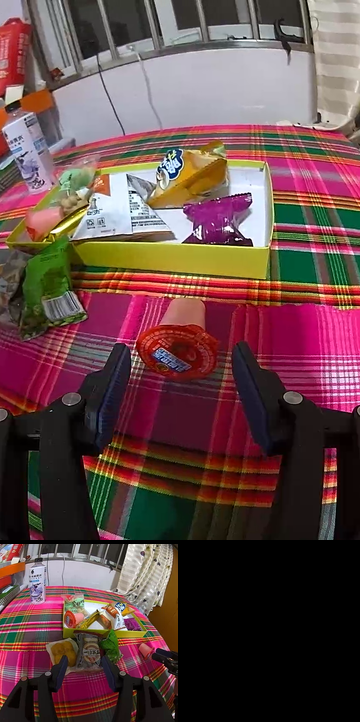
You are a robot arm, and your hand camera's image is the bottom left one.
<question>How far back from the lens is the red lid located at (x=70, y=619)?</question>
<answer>200 mm</answer>
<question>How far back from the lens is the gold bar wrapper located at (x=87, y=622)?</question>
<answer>215 mm</answer>
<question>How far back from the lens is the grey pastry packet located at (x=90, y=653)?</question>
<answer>156 mm</answer>
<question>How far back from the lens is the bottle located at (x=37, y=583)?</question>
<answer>212 mm</answer>
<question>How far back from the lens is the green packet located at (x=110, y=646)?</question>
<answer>164 mm</answer>
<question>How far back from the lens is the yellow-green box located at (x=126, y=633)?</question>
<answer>228 mm</answer>
